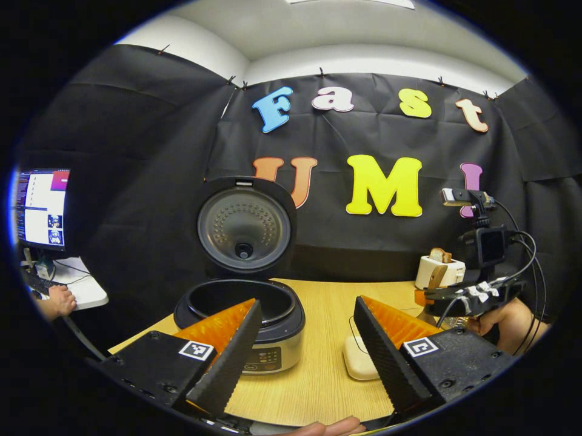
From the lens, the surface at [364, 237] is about 723 mm away.
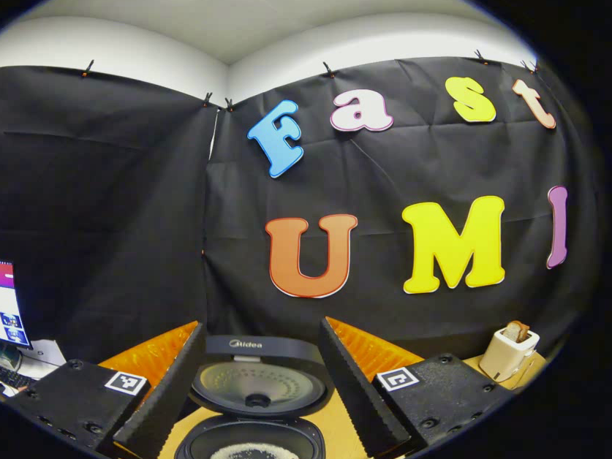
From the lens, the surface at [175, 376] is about 69 mm away.
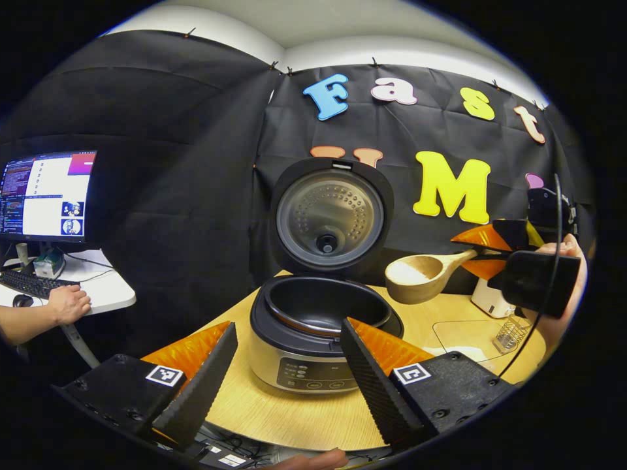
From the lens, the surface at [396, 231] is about 735 mm away.
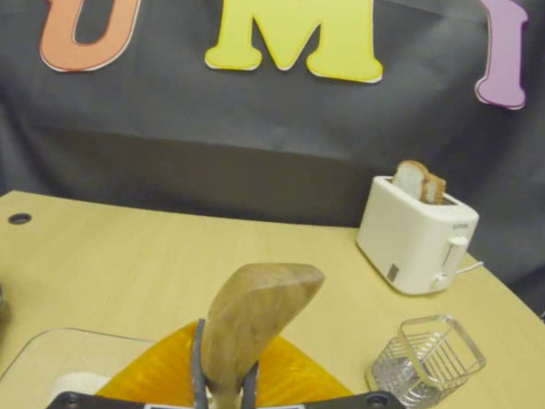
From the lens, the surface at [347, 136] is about 635 mm away.
